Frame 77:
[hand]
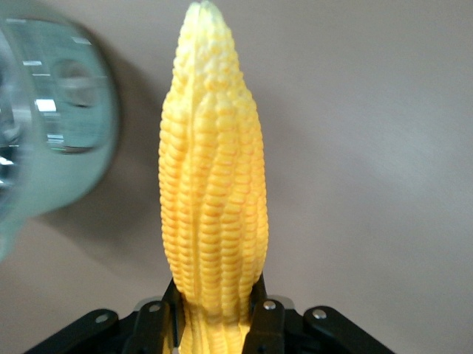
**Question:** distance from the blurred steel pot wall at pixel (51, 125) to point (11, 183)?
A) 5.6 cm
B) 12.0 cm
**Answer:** A) 5.6 cm

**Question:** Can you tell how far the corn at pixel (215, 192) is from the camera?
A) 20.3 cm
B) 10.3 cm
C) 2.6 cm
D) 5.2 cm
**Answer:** B) 10.3 cm

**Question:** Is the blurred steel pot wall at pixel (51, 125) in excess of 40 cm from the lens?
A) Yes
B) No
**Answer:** B) No

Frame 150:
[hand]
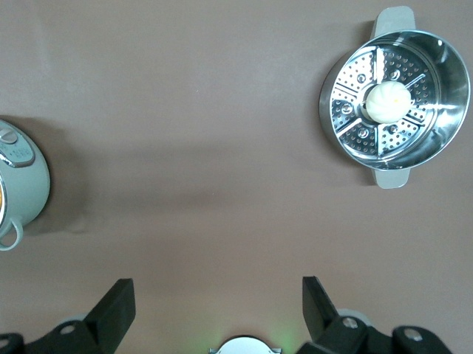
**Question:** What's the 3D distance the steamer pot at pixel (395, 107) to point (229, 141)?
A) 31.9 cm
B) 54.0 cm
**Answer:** A) 31.9 cm

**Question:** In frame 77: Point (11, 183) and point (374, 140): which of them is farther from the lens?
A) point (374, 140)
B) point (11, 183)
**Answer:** A) point (374, 140)

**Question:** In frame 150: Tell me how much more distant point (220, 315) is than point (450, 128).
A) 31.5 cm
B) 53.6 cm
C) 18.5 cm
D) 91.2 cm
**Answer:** C) 18.5 cm

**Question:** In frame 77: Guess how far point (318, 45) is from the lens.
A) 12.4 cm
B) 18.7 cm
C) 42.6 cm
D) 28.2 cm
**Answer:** D) 28.2 cm

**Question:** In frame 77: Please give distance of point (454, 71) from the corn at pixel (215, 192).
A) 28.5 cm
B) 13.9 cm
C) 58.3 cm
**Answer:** A) 28.5 cm

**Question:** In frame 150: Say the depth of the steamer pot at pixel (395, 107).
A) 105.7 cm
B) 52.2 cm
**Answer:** B) 52.2 cm

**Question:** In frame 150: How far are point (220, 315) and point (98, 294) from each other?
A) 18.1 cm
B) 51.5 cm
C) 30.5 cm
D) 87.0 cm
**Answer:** C) 30.5 cm

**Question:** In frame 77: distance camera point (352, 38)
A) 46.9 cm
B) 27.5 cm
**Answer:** B) 27.5 cm

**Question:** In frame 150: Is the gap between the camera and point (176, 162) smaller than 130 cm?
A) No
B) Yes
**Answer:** B) Yes

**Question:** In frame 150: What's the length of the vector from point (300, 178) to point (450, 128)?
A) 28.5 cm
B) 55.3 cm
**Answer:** A) 28.5 cm

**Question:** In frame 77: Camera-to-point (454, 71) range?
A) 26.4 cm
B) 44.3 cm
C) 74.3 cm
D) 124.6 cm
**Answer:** A) 26.4 cm

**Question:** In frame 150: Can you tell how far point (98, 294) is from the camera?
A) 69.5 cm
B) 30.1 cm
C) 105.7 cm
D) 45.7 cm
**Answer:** A) 69.5 cm

